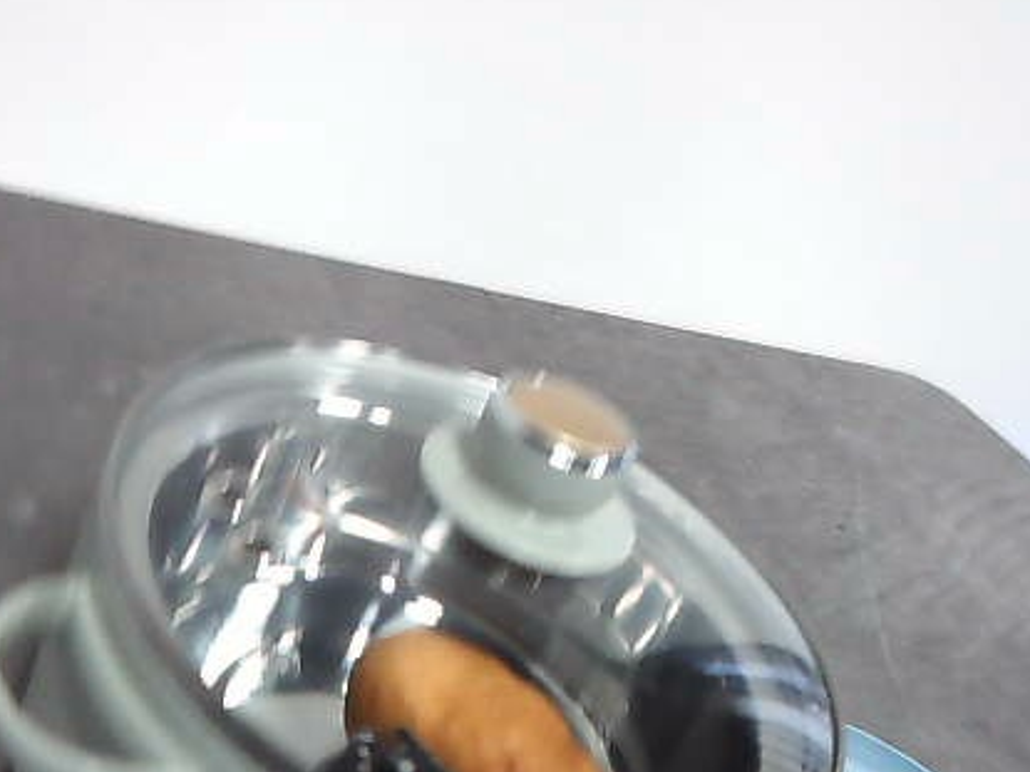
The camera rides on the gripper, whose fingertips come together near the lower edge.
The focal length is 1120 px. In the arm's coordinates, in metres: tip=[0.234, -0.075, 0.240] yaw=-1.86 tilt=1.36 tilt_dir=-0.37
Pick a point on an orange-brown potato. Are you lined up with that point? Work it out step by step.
Orange-brown potato: at (487, 738)
Going straight down, the gripper lands: below the picture
Gap right in the picture ~ 0.081 m
Gap up in the picture ~ 0.160 m
Picture right, in the arm's axes = (cos(yaw), sin(yaw)) = (cos(-1.86), sin(-1.86)) = (-0.285, -0.958)
Picture up, in the arm's axes = (-sin(yaw), cos(yaw)) = (0.958, -0.285)
Move = gap right * picture right + gap up * picture up = 0.081 * (-0.285, -0.958) + 0.160 * (0.958, -0.285) = (0.130, -0.123) m
New position = tip + move = (0.234, -0.075) + (0.130, -0.123) = (0.364, -0.198) m
Length of the move = sqrt(0.130**2 + (-0.123)**2) = 0.179 m
Lined up (within 0.02 m)? 0.179 >= 0.02, so no
